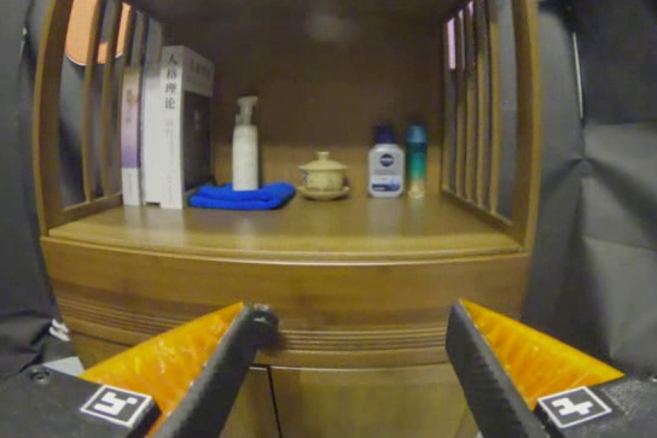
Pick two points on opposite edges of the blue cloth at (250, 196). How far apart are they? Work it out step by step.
Real span: about 15.2 cm
Edge pixels: (191, 198), (291, 195)
Span in the image = sqrt((291 - 191)^2 + (198 - 195)^2) = 100 px
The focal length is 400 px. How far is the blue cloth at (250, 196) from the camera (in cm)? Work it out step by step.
Depth = focal length * real span / span in the image = 400 * 15.2 / 100 = 60.8 cm
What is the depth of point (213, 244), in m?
0.380
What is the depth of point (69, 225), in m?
0.390
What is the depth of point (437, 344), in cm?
36.7
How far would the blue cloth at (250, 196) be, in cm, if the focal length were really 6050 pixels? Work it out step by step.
Depth = focal length * real span / span in the image = 6050 * 15.2 / 100 = 919.6 cm
